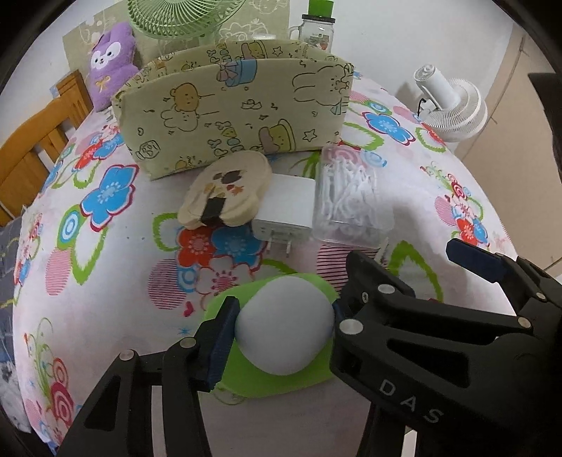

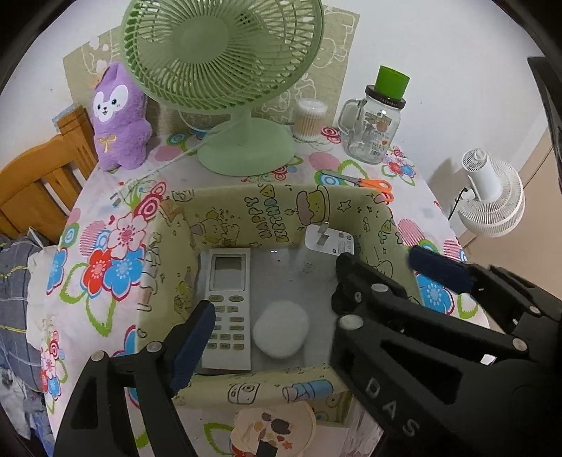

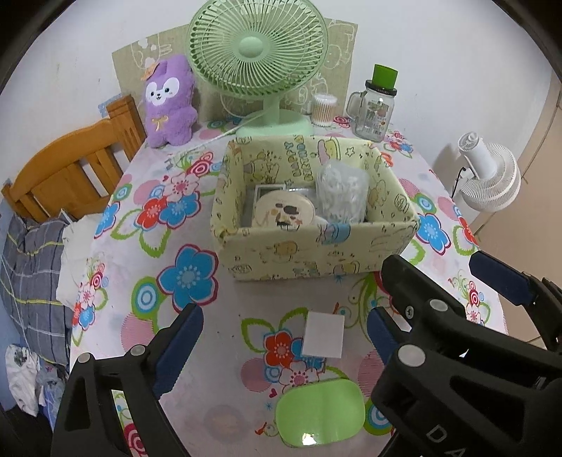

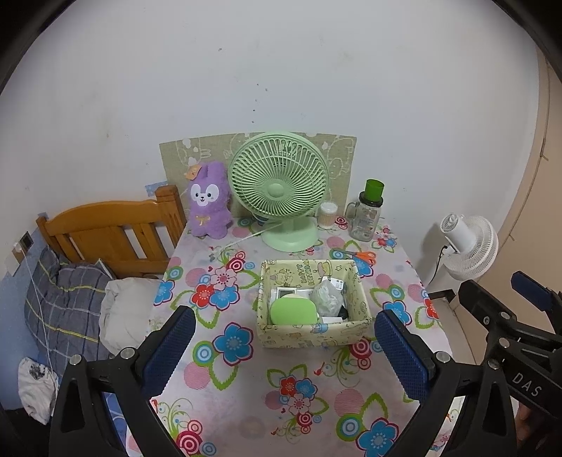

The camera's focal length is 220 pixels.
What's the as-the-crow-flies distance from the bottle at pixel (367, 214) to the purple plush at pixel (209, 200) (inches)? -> 17.8
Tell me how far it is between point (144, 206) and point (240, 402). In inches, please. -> 25.9
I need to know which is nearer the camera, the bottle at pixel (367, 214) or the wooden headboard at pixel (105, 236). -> bottle
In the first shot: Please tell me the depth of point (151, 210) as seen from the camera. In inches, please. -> 6.5
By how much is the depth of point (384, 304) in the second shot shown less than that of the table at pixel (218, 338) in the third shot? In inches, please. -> 5.7
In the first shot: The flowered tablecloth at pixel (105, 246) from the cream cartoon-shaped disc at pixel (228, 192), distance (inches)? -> 5.1
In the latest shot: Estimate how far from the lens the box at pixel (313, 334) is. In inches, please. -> 13.4
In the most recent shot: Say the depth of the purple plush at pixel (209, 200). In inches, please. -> 22.8
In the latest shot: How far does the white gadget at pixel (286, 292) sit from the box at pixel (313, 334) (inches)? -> 5.6
